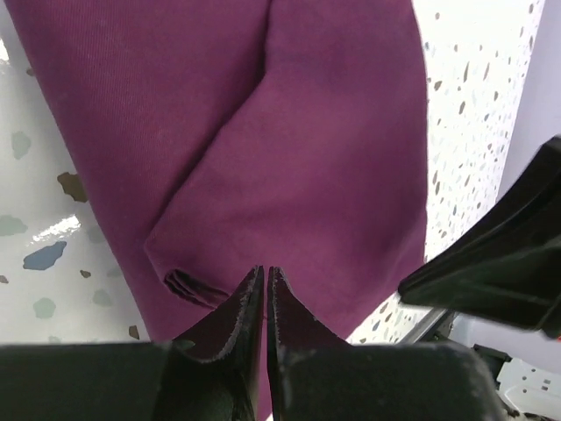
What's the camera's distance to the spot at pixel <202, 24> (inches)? 6.0in
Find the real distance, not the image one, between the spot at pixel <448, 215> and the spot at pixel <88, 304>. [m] 0.515m
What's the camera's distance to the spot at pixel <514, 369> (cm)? 52.0cm
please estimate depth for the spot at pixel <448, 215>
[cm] 54.3cm
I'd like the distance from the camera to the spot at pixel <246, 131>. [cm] 15.8cm
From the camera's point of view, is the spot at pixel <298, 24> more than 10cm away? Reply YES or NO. YES
